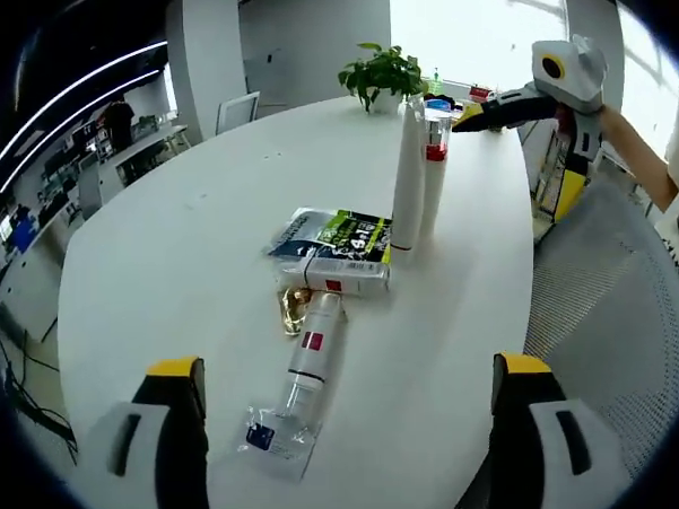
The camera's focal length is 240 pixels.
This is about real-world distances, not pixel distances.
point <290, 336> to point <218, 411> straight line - 10.6 cm.
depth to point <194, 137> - 220.0 cm.
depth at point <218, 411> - 16.1 cm.
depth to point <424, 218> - 26.2 cm.
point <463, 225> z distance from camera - 32.2 cm.
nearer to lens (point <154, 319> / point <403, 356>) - Point <403, 356>.
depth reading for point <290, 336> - 21.8 cm.
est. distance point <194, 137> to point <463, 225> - 299.0 cm.
